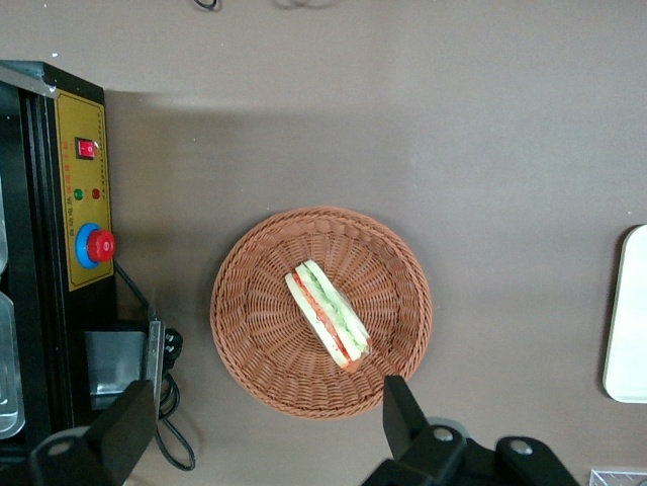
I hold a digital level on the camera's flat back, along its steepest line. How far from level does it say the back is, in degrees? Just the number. 8
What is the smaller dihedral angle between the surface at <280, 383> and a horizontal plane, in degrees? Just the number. 53
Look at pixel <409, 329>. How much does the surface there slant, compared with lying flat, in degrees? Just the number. 63
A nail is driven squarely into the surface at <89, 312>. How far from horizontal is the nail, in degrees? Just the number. 2
